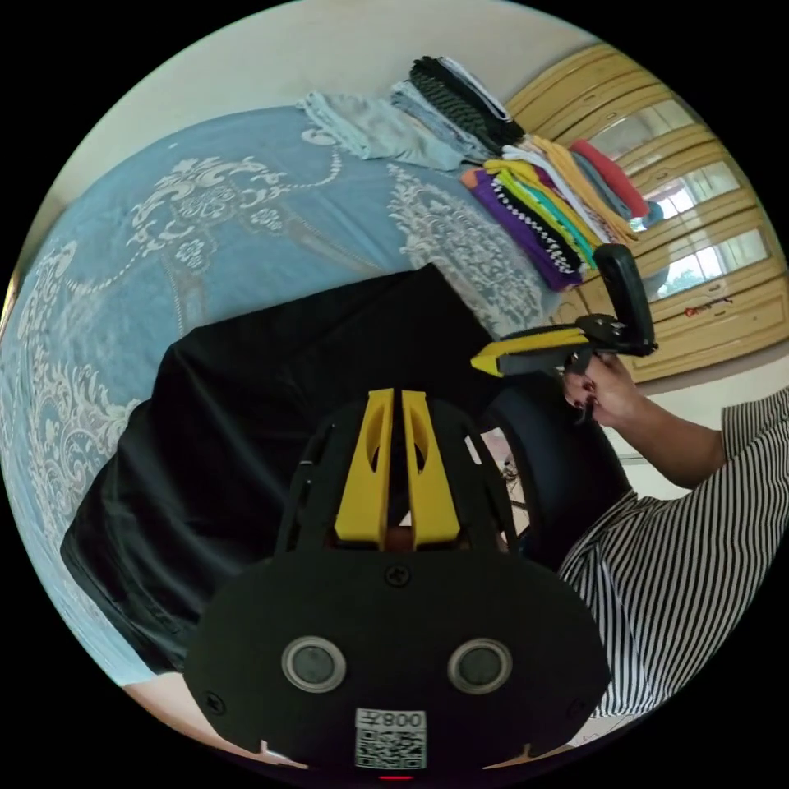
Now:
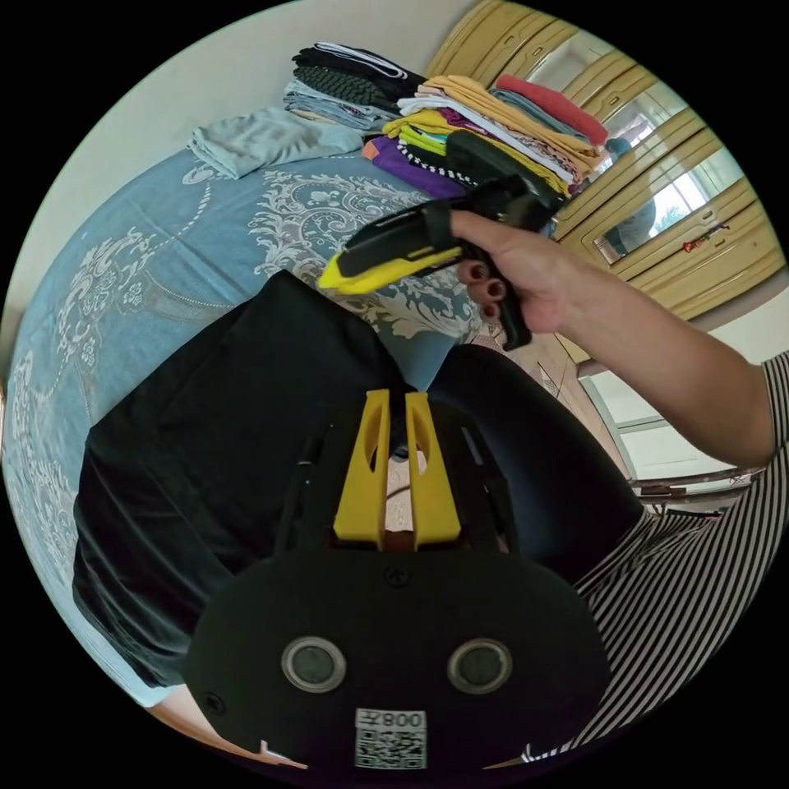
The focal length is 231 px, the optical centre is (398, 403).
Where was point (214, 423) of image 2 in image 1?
[379, 358]
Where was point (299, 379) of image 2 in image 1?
[444, 344]
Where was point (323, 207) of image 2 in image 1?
[441, 217]
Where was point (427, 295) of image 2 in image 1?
[510, 311]
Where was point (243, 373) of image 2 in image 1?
[405, 326]
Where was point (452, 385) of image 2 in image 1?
[526, 376]
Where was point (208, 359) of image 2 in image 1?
[373, 305]
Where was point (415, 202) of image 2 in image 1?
[498, 234]
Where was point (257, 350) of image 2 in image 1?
[415, 313]
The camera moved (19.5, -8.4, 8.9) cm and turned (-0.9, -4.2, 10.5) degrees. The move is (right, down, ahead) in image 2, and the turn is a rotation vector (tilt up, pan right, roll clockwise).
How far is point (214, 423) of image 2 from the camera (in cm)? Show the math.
Same point in image 1: (379, 358)
Lens distortion: too large to triangulate
Depth ≈ 21.3 cm
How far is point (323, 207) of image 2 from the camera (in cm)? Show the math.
Same point in image 1: (441, 217)
Lens distortion: too large to triangulate
Depth ≈ 33.3 cm
